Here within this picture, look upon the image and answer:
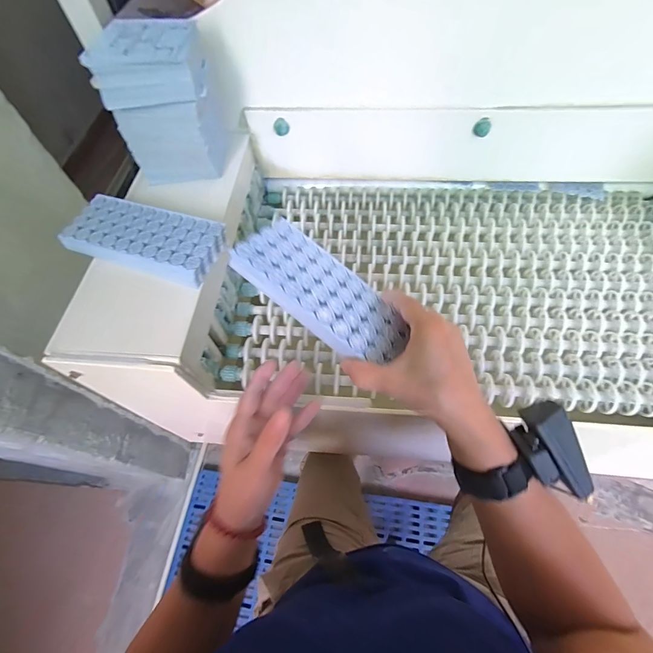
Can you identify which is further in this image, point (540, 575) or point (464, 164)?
point (464, 164)

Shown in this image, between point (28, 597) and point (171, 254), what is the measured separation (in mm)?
1617

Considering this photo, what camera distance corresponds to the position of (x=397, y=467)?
4.078 feet

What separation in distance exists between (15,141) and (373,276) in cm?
62.7

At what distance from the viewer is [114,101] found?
0.389 meters

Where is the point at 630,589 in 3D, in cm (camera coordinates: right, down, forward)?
(107.9, 93.3, 123.3)

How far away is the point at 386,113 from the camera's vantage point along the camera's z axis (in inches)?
21.99

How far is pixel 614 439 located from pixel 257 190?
93.1 centimetres

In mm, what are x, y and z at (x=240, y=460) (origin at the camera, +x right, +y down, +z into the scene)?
(-74, 116, 300)

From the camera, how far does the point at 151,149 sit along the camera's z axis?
1.495 ft

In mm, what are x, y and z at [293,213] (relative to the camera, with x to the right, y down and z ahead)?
(-60, -204, 628)

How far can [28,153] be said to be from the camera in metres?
0.590

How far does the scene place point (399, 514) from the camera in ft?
3.850

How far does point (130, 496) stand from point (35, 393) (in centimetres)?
80.8

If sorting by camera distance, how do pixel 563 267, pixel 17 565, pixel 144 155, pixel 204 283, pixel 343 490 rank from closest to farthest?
pixel 204 283
pixel 144 155
pixel 563 267
pixel 343 490
pixel 17 565

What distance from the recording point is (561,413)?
0.262m

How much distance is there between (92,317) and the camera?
39.5 centimetres

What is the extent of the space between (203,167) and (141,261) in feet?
0.545

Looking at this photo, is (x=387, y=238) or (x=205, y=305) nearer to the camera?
(x=205, y=305)

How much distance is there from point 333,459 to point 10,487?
1293mm

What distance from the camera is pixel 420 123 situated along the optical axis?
564mm

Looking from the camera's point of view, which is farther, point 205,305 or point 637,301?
point 637,301

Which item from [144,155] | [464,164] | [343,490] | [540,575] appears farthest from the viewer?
[343,490]
